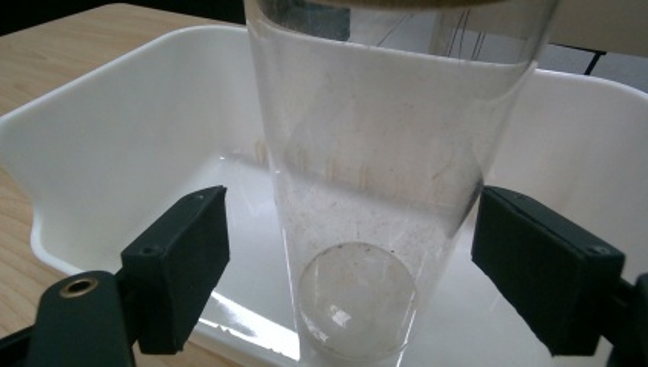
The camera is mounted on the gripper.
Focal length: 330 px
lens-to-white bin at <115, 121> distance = 0.16 m
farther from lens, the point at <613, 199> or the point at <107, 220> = the point at <107, 220>
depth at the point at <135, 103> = 0.17 m
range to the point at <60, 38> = 0.49 m
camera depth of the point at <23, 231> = 0.22 m
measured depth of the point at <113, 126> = 0.16 m
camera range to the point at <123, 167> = 0.18 m
